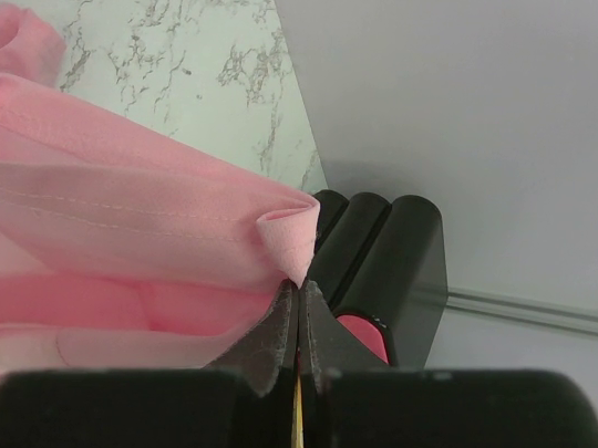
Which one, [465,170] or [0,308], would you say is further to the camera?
[465,170]

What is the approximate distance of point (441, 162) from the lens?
1.761ft

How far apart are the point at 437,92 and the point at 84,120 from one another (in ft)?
1.33

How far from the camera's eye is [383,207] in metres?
0.53

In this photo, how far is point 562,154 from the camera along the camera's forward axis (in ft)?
1.50

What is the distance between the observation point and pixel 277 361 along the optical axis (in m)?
0.08

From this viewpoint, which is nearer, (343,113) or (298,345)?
(298,345)

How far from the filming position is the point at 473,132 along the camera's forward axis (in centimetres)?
49.0

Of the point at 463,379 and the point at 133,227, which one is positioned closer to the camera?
the point at 463,379

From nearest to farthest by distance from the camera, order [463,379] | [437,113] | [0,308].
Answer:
[463,379] → [0,308] → [437,113]

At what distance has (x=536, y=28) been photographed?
1.296ft

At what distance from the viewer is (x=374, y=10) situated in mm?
458

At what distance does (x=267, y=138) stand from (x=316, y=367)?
463mm

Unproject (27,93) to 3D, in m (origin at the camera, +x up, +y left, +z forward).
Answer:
(0.050, 0.104, 0.166)

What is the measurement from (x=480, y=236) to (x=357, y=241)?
0.20m

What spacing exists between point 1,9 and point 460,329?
0.64 m

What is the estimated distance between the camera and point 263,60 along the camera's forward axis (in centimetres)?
49.8

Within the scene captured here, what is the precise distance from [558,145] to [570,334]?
286 millimetres

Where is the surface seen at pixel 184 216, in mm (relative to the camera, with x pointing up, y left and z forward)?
(3, 44, 168)

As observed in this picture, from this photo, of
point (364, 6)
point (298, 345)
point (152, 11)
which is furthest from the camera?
point (364, 6)

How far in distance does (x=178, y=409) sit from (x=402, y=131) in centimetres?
53.7

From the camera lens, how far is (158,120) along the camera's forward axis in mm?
383

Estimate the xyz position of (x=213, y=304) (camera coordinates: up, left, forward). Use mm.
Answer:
(-33, 35, 177)
